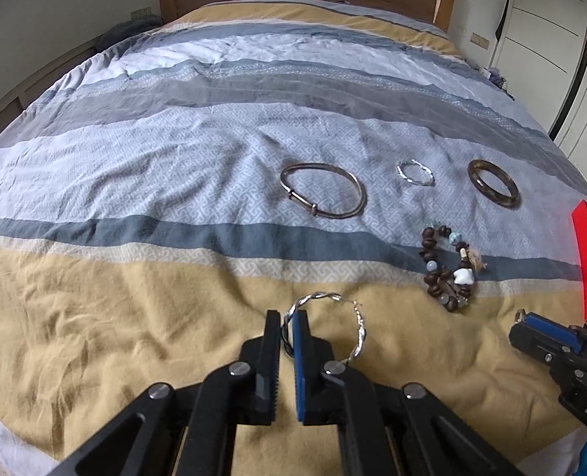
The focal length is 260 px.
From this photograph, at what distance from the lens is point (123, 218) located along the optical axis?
173 mm

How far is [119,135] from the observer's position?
0.25 meters

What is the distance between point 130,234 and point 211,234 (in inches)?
2.51

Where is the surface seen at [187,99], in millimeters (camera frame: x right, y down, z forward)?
(-143, -190, 299)

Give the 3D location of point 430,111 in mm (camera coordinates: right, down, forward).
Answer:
(212, -198, 331)

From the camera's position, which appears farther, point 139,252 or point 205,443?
point 139,252

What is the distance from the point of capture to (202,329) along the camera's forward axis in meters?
0.13

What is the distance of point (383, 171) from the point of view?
22.6cm

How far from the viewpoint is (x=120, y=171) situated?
0.20m

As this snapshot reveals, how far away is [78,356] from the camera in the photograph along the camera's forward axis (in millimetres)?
108

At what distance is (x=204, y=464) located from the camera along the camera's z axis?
35 mm

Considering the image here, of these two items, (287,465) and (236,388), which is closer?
(236,388)

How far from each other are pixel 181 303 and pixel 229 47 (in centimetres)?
64.4

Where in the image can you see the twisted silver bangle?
(324, 328)

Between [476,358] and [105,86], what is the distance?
0.73m

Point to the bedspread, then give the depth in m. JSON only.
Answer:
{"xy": [120, 302], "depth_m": 0.136}

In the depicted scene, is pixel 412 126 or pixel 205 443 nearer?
pixel 205 443

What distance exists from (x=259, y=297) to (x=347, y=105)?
26.8 centimetres

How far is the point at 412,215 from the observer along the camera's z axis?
19.7 centimetres
